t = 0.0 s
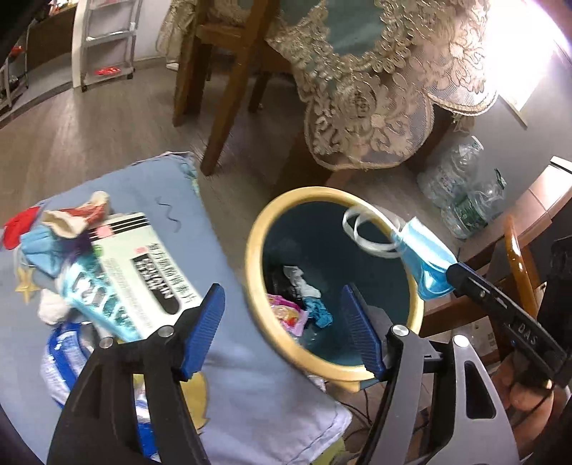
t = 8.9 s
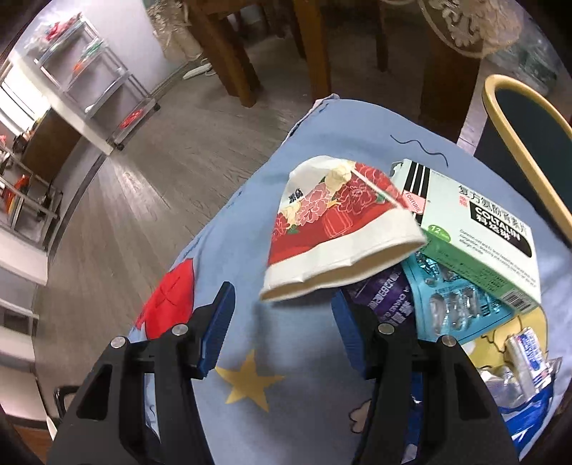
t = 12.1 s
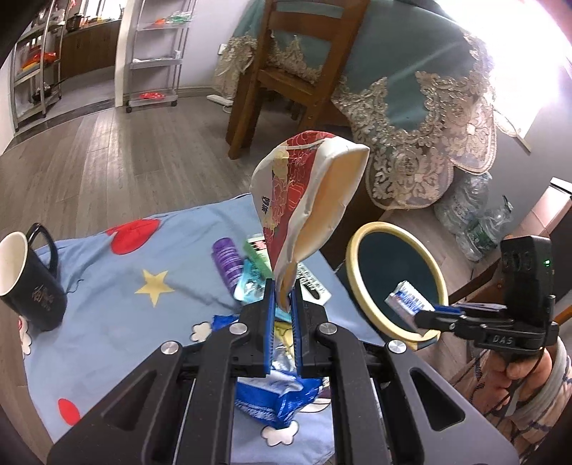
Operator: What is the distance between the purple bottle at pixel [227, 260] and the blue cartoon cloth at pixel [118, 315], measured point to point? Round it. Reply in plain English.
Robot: distance from the purple bottle at pixel [227, 260] to the blue cartoon cloth at pixel [118, 315] is roughly 0.17 m
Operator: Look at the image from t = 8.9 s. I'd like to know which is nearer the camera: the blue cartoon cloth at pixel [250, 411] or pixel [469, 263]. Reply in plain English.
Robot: Of the blue cartoon cloth at pixel [250, 411] and pixel [469, 263], nearest the camera position is pixel [469, 263].
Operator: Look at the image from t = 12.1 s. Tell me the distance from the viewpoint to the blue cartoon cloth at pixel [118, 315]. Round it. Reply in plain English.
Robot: The camera sees the blue cartoon cloth at pixel [118, 315] at a depth of 0.21 m.
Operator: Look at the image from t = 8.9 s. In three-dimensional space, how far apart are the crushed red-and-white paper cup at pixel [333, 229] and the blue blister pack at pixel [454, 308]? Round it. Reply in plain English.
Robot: The distance separating the crushed red-and-white paper cup at pixel [333, 229] and the blue blister pack at pixel [454, 308] is roughly 0.08 m.
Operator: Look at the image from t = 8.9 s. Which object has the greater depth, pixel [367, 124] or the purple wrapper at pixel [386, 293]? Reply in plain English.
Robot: Comparing how far pixel [367, 124] and the purple wrapper at pixel [386, 293] are from the camera, the farther is pixel [367, 124].
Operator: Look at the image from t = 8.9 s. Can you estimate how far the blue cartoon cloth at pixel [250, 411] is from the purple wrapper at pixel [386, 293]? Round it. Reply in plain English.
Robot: The purple wrapper at pixel [386, 293] and the blue cartoon cloth at pixel [250, 411] are 0.13 m apart.
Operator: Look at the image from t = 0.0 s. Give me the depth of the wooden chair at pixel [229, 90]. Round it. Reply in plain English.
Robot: The z-distance from the camera to the wooden chair at pixel [229, 90] is 0.42 m.
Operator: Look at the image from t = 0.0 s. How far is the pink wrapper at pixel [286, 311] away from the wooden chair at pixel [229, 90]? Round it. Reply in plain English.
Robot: Going straight from the pink wrapper at pixel [286, 311] to the wooden chair at pixel [229, 90] covers 0.48 m.
